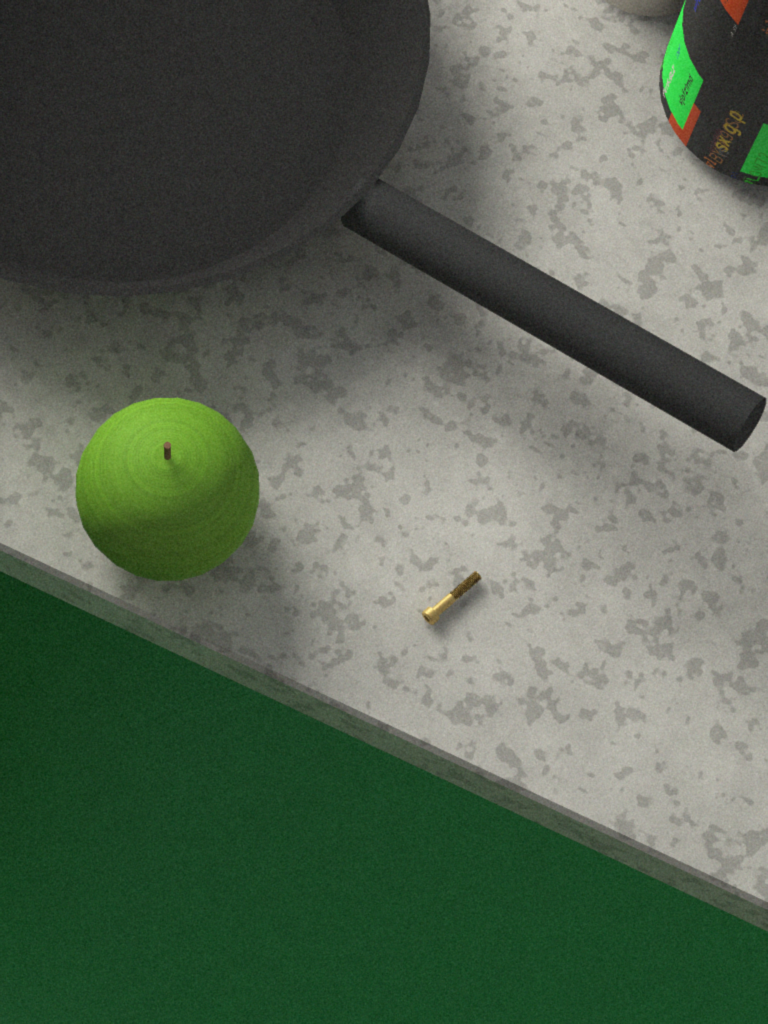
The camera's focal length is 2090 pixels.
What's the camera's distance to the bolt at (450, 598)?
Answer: The camera depth at the bolt at (450, 598) is 763 millimetres.
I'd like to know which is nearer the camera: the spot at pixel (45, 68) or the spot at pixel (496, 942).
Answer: Depth-wise, of the spot at pixel (45, 68) and the spot at pixel (496, 942), the nearer is the spot at pixel (45, 68).
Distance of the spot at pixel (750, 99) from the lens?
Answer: Judging by eye, the spot at pixel (750, 99) is 789 millimetres from the camera.
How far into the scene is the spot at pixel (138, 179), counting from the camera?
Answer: The spot at pixel (138, 179) has a depth from the camera of 815 millimetres.
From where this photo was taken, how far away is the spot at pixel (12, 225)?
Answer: Relative to the camera, the spot at pixel (12, 225) sits at a depth of 803 millimetres.
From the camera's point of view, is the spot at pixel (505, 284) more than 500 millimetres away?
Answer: yes
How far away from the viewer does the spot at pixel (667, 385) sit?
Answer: From where the picture was taken, the spot at pixel (667, 385) is about 733 millimetres away.
